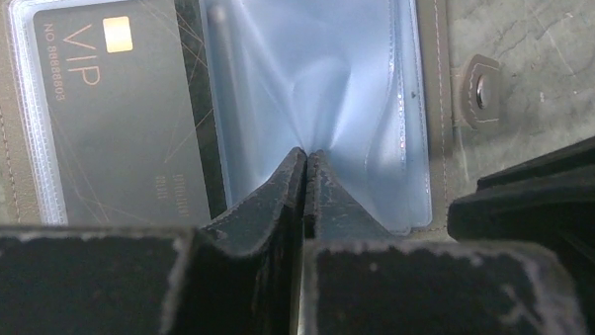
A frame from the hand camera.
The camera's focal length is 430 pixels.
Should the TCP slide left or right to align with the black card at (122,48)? left
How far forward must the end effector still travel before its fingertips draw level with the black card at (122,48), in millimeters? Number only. 21
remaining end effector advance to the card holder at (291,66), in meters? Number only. 0.021
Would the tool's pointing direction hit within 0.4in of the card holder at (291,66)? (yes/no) no
